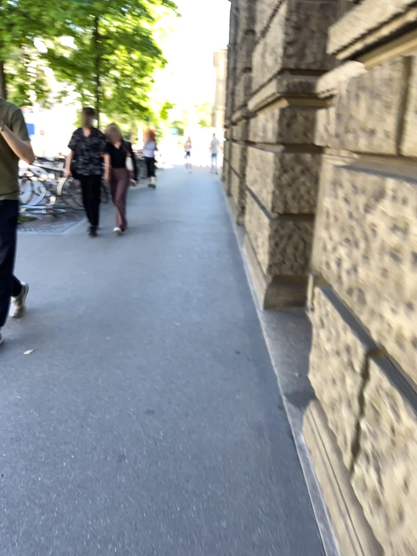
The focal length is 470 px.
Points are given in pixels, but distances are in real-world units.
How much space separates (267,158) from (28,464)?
3.41 metres

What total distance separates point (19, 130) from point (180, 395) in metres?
1.96

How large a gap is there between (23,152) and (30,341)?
127cm

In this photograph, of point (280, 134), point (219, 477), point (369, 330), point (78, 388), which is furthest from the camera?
point (280, 134)

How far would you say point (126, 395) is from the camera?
8.42ft

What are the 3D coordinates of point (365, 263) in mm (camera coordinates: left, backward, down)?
(-476, -1428, -41)

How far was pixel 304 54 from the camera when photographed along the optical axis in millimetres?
3309

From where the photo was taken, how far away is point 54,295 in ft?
13.6

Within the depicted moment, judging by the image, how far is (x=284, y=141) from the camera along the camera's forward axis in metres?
3.52

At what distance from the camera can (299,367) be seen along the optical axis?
288cm

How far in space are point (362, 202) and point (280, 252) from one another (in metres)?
2.29

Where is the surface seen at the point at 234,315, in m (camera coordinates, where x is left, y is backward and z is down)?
(-0.20, -3.75, 0.31)

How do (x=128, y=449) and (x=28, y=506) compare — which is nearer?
(x=28, y=506)

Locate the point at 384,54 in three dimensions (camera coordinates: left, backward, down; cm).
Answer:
(-57, -153, -73)

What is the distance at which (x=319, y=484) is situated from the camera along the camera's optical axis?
185cm

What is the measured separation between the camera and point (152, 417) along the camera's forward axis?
7.79ft

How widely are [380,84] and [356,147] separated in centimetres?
22

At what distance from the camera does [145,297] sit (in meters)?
4.12

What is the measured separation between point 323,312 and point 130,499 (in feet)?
3.49

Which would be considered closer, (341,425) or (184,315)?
(341,425)

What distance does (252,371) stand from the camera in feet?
9.35

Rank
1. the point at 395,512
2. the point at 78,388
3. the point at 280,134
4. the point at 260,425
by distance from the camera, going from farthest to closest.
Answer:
the point at 280,134, the point at 78,388, the point at 260,425, the point at 395,512

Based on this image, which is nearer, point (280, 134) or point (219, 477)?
point (219, 477)
